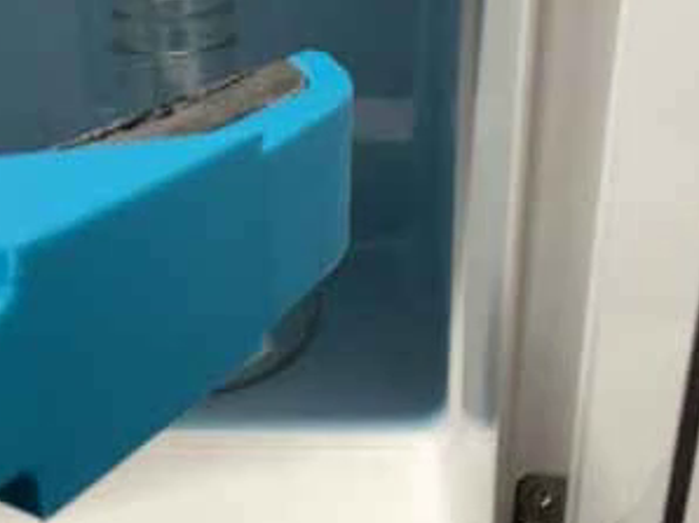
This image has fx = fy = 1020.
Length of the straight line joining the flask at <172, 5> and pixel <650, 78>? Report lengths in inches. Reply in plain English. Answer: The direct distance between the flask at <172, 5> and pixel <650, 78> works out to 9.6 inches.
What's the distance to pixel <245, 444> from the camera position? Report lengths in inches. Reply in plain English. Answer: Along the camera's viewing axis, pixel <245, 444> is 11.7 inches out.
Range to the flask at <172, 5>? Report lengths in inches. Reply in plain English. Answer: The flask at <172, 5> appears at a camera distance of 14.7 inches.
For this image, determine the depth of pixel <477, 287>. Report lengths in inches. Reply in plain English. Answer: Pixel <477, 287> lies at roughly 9.4 inches from the camera.
